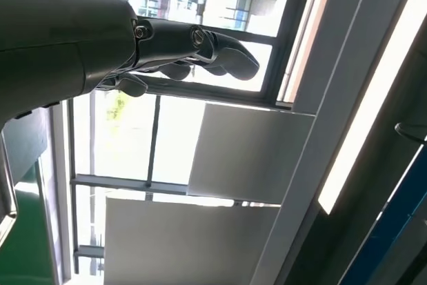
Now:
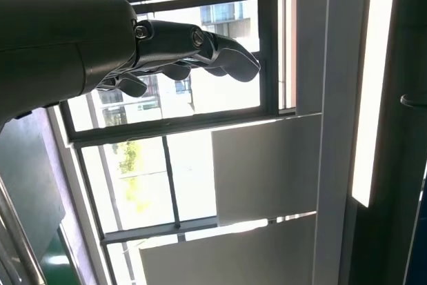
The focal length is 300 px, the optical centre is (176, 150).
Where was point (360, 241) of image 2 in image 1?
[310, 242]
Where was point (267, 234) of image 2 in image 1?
[230, 215]
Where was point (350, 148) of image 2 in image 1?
[330, 156]
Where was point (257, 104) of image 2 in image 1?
[257, 89]
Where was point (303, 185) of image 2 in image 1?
[276, 178]
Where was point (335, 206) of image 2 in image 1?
[299, 206]
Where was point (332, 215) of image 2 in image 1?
[293, 213]
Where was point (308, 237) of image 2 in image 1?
[265, 227]
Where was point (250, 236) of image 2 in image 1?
[214, 212]
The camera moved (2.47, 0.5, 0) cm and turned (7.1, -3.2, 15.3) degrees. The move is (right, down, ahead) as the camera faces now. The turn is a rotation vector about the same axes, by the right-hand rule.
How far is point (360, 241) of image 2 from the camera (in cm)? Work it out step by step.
Same point in image 1: (310, 242)
Lens distortion: small
Without the rotation = (310, 242) rotated by (-7.1, 3.2, -15.3) degrees = (363, 243)
Shift in x = 363 − 360 = 3 px, too small to triangulate
Depth by eye ≈ 286.6 cm
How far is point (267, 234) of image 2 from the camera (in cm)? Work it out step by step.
Same point in image 1: (230, 215)
Lens distortion: small
Without the rotation = (230, 215) rotated by (-7.1, 3.2, -15.3) degrees = (270, 236)
Shift in x = 270 − 267 = 3 px, too small to triangulate
Depth by eye ≈ 309.6 cm
